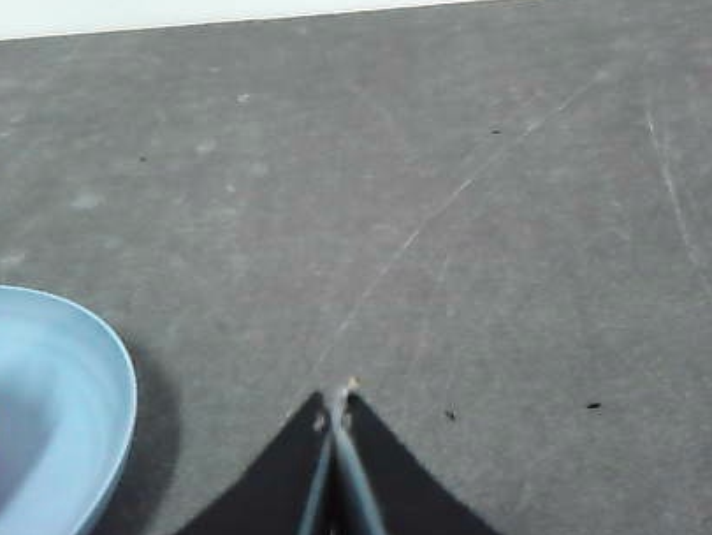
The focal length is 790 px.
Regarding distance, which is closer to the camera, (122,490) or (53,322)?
(122,490)

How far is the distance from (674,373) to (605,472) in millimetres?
59

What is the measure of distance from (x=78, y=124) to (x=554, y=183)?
33.1 cm

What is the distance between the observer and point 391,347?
1.085ft

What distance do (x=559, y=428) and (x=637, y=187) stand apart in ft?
0.610

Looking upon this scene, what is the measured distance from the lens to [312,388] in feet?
1.029

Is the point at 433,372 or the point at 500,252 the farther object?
the point at 500,252

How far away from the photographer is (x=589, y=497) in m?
0.262

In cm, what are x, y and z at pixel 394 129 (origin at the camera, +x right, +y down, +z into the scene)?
(2.5, -8.9, 50.7)

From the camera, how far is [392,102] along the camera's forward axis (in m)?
0.543

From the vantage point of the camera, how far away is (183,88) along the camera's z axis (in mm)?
596

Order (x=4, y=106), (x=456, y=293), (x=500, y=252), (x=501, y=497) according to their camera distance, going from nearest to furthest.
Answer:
(x=501, y=497) → (x=456, y=293) → (x=500, y=252) → (x=4, y=106)

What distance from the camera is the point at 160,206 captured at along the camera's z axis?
1.454 ft

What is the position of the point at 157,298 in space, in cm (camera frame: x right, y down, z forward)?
(-9.4, 1.5, 37.1)

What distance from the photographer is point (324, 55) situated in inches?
25.00

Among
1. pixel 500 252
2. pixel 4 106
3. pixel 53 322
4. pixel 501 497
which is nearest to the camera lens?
pixel 501 497

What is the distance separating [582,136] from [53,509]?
1.173 ft

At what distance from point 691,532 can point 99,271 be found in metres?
0.284

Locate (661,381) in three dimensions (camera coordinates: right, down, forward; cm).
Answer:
(11.5, 4.3, 30.4)

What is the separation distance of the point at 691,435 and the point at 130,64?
531 millimetres

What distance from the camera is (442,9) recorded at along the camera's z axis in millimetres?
715

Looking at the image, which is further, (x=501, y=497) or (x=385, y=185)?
(x=385, y=185)

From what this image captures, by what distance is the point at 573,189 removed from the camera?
0.427 meters
